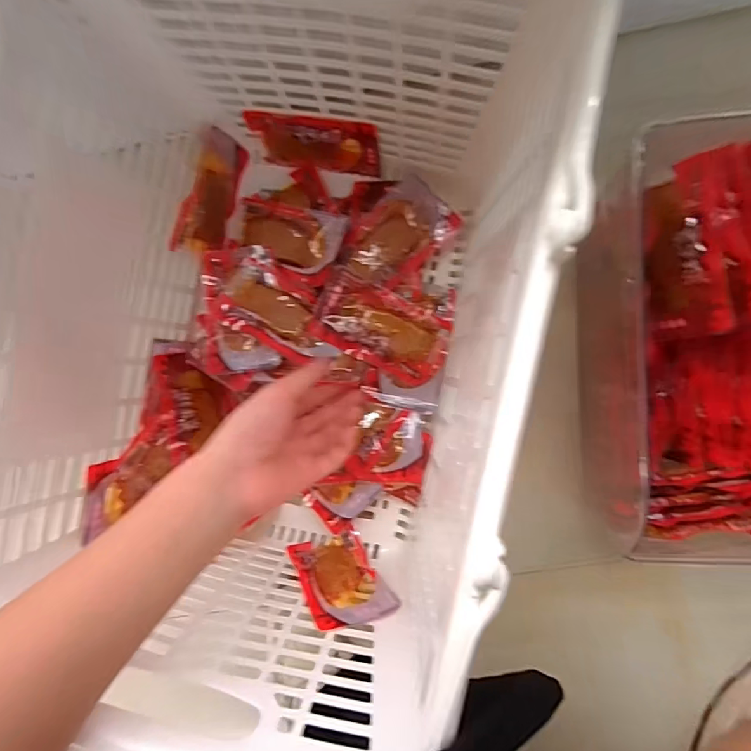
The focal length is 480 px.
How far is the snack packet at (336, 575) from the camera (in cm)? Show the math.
Edge pixels: (335, 535), (368, 624)
Real size: about 8.0 cm
Apparent size = sqrt((368 - 335)^2 + (624 - 535)^2) = 95 px
Distance = focal length * real size / apparent size = 480 * 8.0 / 95 = 40.4 cm
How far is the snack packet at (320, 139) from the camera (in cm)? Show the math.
Edge pixels: (246, 127), (379, 145)
Real size: about 11.7 cm
Apparent size = sqrt((379 - 246)^2 + (145 - 127)^2) = 134 px
Distance = focal length * real size / apparent size = 480 * 11.7 / 134 = 41.9 cm
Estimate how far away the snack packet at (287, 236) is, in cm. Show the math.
Edge pixels: (242, 225), (340, 248)
Real size: about 9.1 cm
Apparent size = sqrt((340 - 242)^2 + (248 - 225)^2) = 101 px
Distance = focal length * real size / apparent size = 480 * 9.1 / 101 = 43.2 cm
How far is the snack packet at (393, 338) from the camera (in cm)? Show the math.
Edge pixels: (317, 318), (448, 345)
Real size: about 11.9 cm
Apparent size = sqrt((448 - 317)^2 + (345 - 318)^2) = 134 px
Distance = focal length * real size / apparent size = 480 * 11.9 / 134 = 42.6 cm
